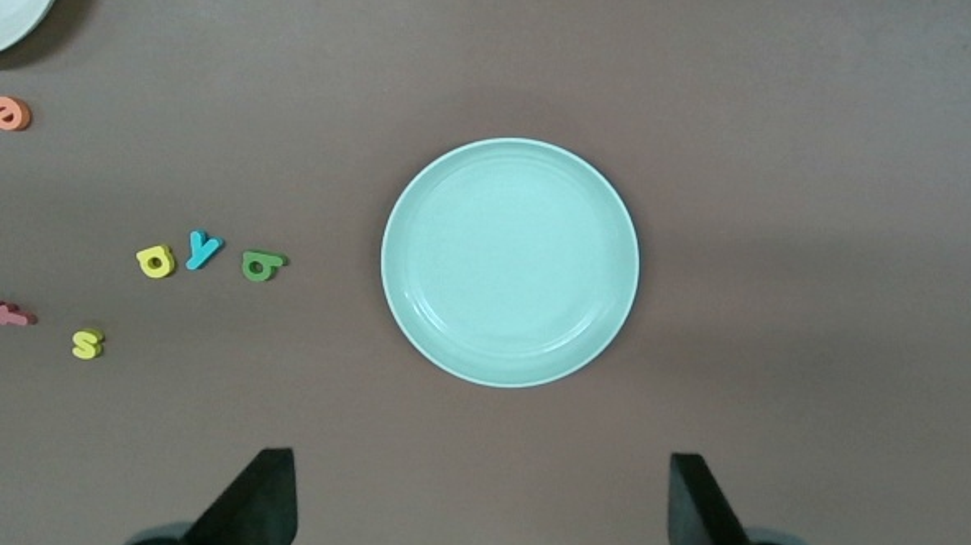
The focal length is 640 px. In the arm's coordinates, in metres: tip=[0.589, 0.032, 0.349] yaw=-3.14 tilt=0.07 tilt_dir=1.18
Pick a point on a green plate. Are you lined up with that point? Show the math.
Green plate: at (511, 261)
Spot straight below the gripper: (523, 232)
Gap right in the image ≈ -0.009 m
Gap up in the image ≈ -0.024 m
Image right, in the arm's axes = (cos(yaw), sin(yaw)) = (cos(-3.14), sin(-3.14)) = (-1.000, -0.002)
Image up, in the arm's axes = (-sin(yaw), cos(yaw)) = (0.002, -1.000)
Move = gap right × image right + gap up × image up = -0.009 × (-1.000, -0.002) + (-0.024) × (0.002, -1.000) = (0.009, 0.024) m
Goal = tip + move = (0.589, 0.032) + (0.009, 0.024) = (0.598, 0.056) m
Length of the move = √(0.009² + 0.024²) = 0.026 m
Lined up (within 0.02 m)? 0.026 ≥ 0.02, so no
